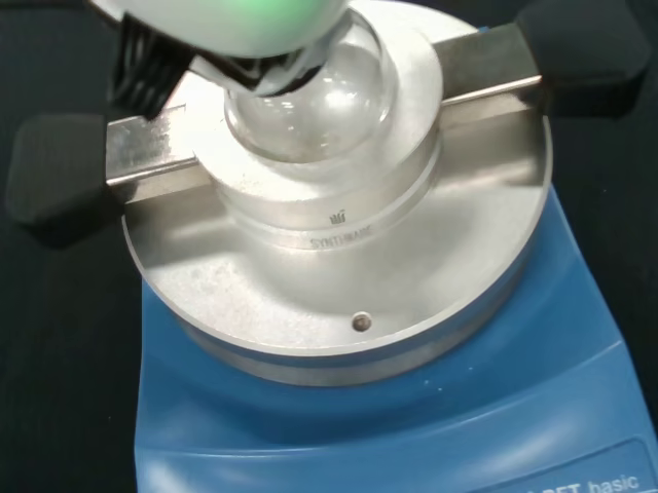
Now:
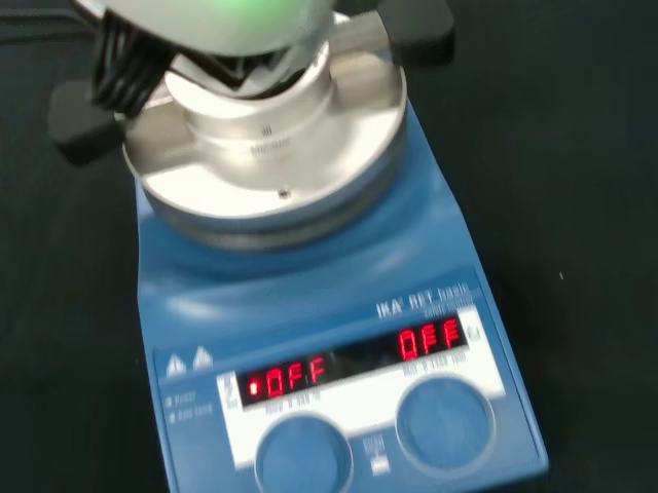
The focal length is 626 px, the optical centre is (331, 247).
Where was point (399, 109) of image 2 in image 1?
[541, 191]
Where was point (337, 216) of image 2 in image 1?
[437, 348]
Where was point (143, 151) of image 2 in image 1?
[152, 223]
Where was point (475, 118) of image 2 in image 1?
[608, 161]
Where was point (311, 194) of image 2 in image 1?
[401, 328]
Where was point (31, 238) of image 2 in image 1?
[8, 297]
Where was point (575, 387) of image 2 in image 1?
out of view
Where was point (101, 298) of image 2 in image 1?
[93, 394]
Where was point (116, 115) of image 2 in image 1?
[111, 183]
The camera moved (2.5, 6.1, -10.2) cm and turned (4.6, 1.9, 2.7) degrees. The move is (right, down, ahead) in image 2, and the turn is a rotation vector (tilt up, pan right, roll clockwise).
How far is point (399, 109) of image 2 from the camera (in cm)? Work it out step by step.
In image 1: (541, 191)
Lens distortion: small
Corrected for the turn = (541, 191) rotated by (-4.6, -1.9, -2.7) degrees = (516, 233)
Parallax in y = 233 - 109 = 124 px
Pixels from centre = 233 - 247 = -14 px
Depth = (focal length * move down - pixels from centre * move ahead) / parallax = (626 * 6.1 - (-14) * (-10.2)) / 124 = (3818.6 - 142.8) / 124 = 3675.8 / 124 = 29.6 cm
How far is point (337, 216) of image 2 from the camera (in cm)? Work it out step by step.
In image 1: (437, 348)
Lens distortion: small
Corrected for the turn = (437, 348) rotated by (-4.6, -1.9, -2.7) degrees = (423, 395)
Parallax in y = 395 - 216 = 179 px
Pixels from centre = 395 - 247 = 148 px
Depth = (focal length * move down - pixels from centre * move ahead) / parallax = (626 * 6.1 - 148 * (-10.2)) / 179 = (3818.6 - (-1509.6)) / 179 = 5328.2 / 179 = 29.8 cm
